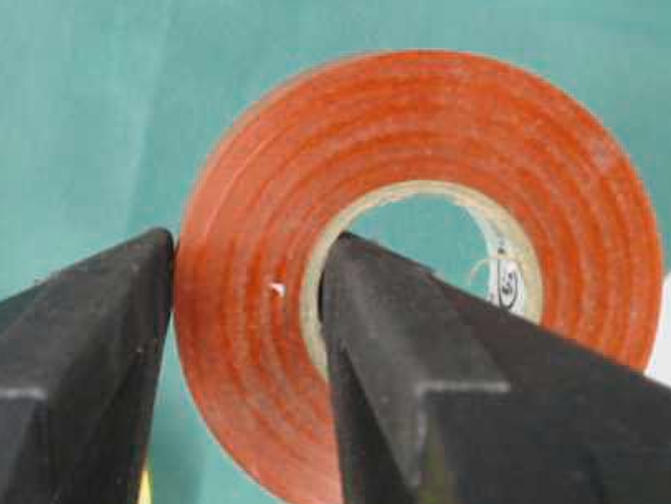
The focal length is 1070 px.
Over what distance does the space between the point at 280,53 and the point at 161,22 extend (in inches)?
1.37

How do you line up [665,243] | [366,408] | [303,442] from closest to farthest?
[366,408]
[303,442]
[665,243]

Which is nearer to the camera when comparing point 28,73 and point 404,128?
point 404,128

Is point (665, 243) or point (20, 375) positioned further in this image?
point (665, 243)

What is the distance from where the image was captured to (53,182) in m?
0.298

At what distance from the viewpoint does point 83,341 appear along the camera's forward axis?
0.106m

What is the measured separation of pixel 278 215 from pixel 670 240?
0.213 m

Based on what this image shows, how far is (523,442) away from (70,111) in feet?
0.780

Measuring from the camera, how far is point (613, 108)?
0.320 metres

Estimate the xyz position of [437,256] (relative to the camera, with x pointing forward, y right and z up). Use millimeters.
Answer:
(317, 30, -1)

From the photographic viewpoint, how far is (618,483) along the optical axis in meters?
0.081

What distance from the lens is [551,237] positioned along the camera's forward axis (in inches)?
5.98

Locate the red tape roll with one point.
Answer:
(425,258)

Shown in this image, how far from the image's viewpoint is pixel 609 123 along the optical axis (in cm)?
32.1

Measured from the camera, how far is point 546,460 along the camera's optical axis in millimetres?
81

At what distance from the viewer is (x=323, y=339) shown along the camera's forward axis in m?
0.149

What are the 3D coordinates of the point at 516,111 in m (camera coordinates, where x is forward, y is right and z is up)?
(0.145, 0.024, 0.019)

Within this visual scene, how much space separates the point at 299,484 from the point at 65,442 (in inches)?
2.33
